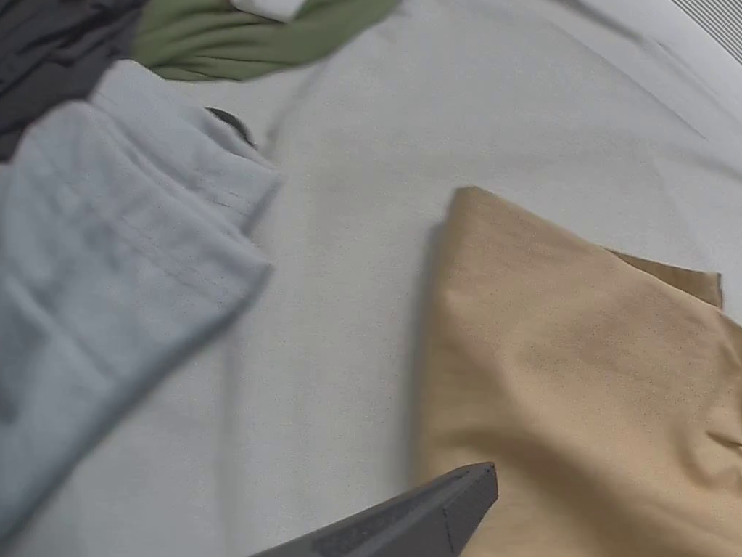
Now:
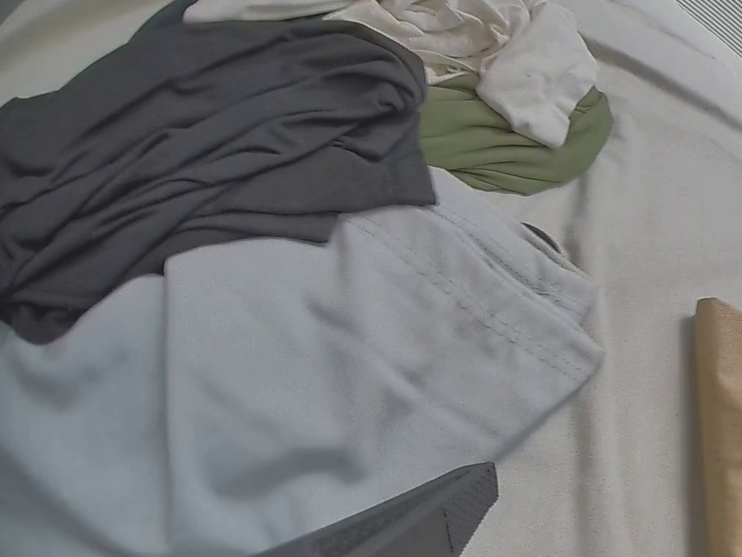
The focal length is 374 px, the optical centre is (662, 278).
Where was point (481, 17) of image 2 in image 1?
out of view
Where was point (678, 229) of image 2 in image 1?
[459, 112]
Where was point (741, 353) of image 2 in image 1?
[500, 262]
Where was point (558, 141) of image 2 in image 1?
[288, 11]
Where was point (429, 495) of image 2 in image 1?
on the gripper
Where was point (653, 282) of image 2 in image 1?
[391, 174]
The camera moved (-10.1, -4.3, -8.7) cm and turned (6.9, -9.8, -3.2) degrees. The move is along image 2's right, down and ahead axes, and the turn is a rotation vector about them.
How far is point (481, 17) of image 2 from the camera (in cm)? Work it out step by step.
In image 1: out of view, so can't triangulate
Depth by eye ≈ 22.9 cm
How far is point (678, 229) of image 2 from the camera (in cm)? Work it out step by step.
In image 1: (459, 112)
Lens distortion: too large to triangulate
Depth by eye ≈ 33.0 cm
